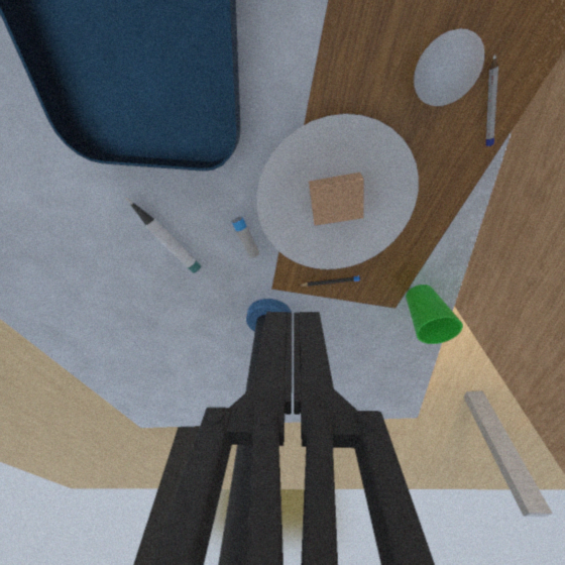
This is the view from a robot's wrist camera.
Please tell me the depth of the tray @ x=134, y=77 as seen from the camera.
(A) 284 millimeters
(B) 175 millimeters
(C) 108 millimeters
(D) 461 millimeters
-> (A) 284 millimeters
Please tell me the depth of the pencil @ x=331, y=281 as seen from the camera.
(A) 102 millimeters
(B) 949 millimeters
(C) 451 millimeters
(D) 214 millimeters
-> (C) 451 millimeters
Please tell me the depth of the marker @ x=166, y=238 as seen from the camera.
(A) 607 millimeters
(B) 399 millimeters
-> (B) 399 millimeters
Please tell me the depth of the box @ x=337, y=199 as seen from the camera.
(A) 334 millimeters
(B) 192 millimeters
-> (A) 334 millimeters
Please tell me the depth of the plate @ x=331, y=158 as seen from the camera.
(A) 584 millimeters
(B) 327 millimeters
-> (B) 327 millimeters
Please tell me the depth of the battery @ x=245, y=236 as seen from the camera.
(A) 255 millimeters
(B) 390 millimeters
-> (B) 390 millimeters
